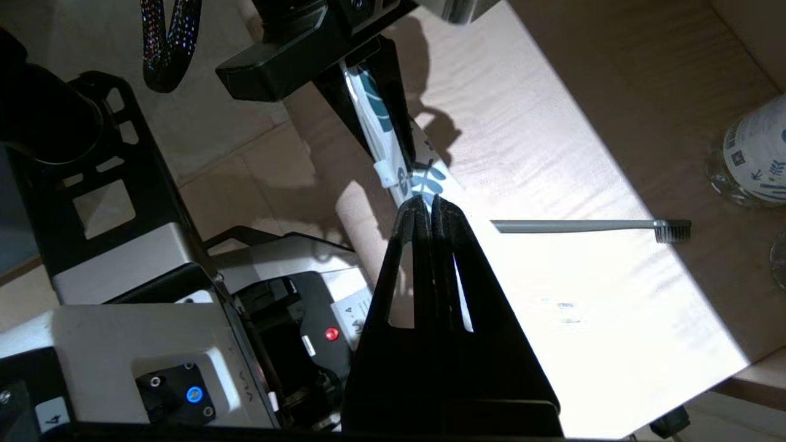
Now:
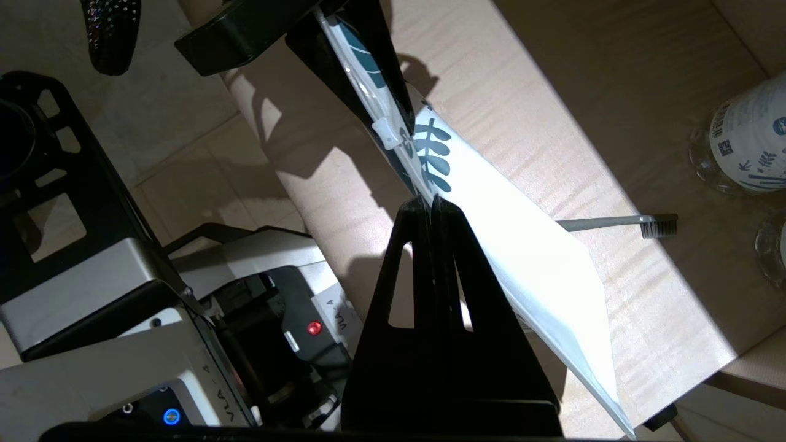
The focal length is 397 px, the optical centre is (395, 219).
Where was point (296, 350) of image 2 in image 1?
[312, 354]
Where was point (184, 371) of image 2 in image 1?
[211, 347]
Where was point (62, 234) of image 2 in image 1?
[114, 216]
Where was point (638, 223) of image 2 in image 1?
[652, 228]
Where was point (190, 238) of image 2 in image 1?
[221, 239]
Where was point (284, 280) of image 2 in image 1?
[306, 285]
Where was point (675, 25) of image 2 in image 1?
[693, 48]
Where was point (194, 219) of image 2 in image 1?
[224, 224]
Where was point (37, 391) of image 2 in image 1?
[96, 329]
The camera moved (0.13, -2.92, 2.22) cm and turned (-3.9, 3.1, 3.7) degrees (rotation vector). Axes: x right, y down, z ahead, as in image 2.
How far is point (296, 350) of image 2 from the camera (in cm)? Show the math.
Match in image 1: (312, 354)
Lens distortion: small
Corrected for the turn = (312, 354) rotated by (3.9, -3.1, -3.7) degrees = (299, 332)
Shift in y = 332 - 350 = -18 px
Pixels from centre = 332 - 219 = 113 px
Depth = (focal length × move down - pixels from centre × move ahead) / shift = (397 × (-2.92) - 113 × 2.22) / (-18) = (-1159.24 - 250.86) / (-18) = -1410.1 / (-18) = 78.3 cm
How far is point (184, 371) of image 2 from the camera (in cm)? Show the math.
Match in image 1: (211, 347)
Lens distortion: small
Corrected for the turn = (211, 347) rotated by (3.9, -3.1, -3.7) degrees = (196, 333)
Shift in y = 333 - 371 = -38 px
Pixels from centre = 333 - 219 = 114 px
Depth = (focal length × move down - pixels from centre × move ahead) / shift = (397 × (-2.92) - 114 × 2.22) / (-38) = (-1159.24 - 253.08) / (-38) = -1412.32 / (-38) = 37.2 cm
